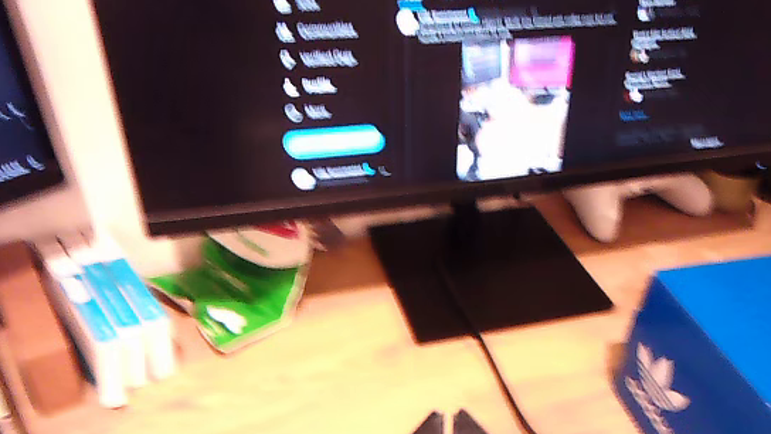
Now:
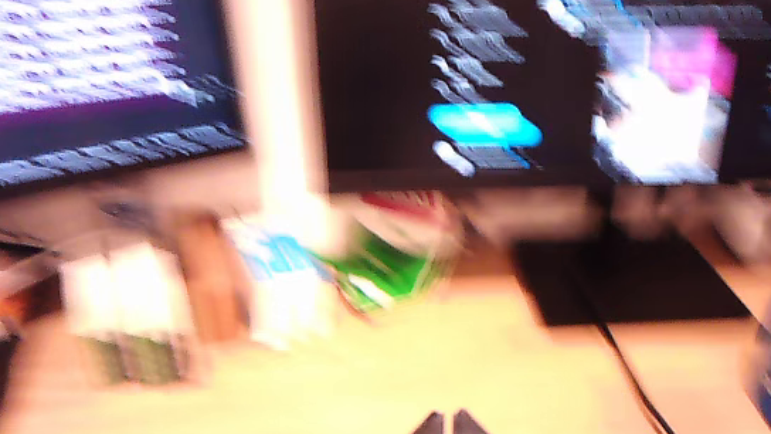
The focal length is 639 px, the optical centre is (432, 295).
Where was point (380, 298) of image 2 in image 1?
[246, 331]
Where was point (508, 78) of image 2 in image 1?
[363, 98]
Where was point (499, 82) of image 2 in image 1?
[354, 103]
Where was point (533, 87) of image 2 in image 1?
[390, 105]
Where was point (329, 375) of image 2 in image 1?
[198, 433]
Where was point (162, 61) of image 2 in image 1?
out of view
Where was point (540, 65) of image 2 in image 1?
[396, 83]
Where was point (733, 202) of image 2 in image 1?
[590, 189]
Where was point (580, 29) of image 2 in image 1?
[435, 42]
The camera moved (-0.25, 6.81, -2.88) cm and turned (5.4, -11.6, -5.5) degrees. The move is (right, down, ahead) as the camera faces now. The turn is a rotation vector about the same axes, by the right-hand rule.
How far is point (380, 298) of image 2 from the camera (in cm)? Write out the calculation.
Same point in image 1: (246, 331)
Lens distortion: small
With the camera's turn undone = (246, 331) rotated by (-5.4, 11.6, 5.5) degrees = (374, 378)
Parallax in y = 378 - 298 = 80 px
Pixels from centre = 378 - 295 = 83 px
Depth = (focal length * move down - pixels from centre * move ahead) / parallax = (639 * 6.81 - 83 * (-2.88)) / 80 = (4351.59 - (-239.04)) / 80 = 4590.63 / 80 = 57.4 cm
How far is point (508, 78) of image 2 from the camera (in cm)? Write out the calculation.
Same point in image 1: (363, 98)
Lens distortion: small
With the camera's turn undone = (363, 98) rotated by (-5.4, 11.6, 5.5) degrees = (509, 163)
Parallax in y = 163 - 78 = 85 px
Pixels from centre = 163 - 295 = -132 px
Depth = (focal length * move down - pixels from centre * move ahead) / parallax = (639 * 6.81 - (-132) * (-2.88)) / 85 = (4351.59 - 380.16) / 85 = 3971.43 / 85 = 46.7 cm
